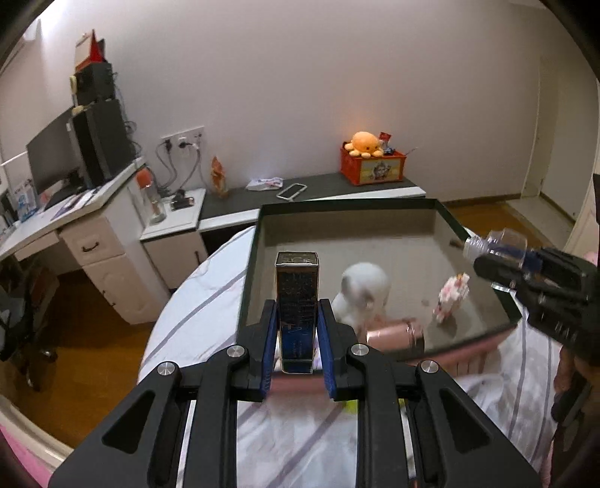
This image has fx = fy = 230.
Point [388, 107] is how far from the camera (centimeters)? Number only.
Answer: 113.0
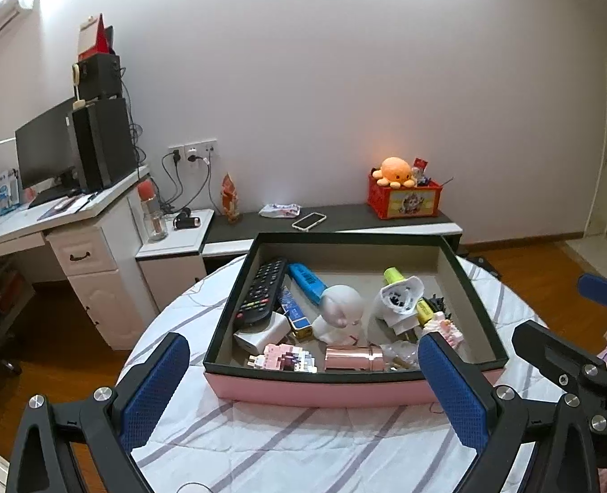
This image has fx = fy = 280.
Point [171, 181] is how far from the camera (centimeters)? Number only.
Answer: 124.9
